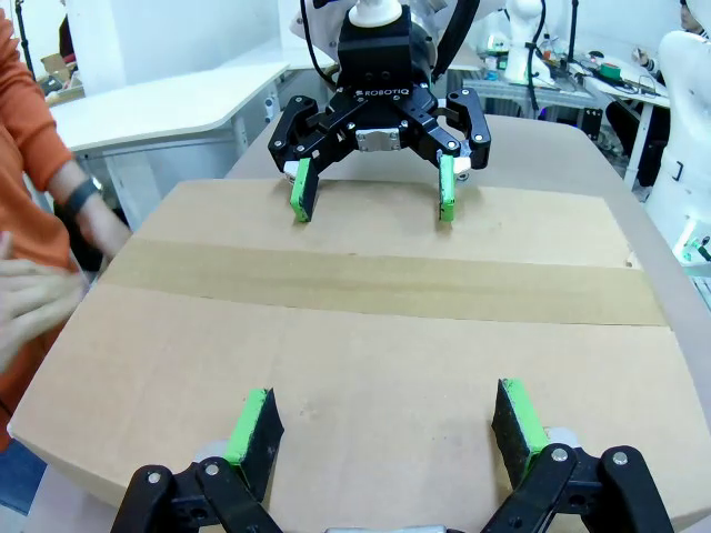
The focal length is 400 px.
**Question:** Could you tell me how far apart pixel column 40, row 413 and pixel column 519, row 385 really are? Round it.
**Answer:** Approximately 8 in.

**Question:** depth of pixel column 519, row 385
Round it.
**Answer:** I'd say 5 in.

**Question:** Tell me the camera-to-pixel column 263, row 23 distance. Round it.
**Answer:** Roughly 90 in from the viewpoint.

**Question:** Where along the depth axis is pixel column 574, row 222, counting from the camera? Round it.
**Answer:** Its depth is about 10 in.

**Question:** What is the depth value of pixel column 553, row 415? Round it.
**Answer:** Roughly 5 in from the viewpoint.

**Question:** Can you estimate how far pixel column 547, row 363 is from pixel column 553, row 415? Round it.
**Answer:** It's about 1 in.

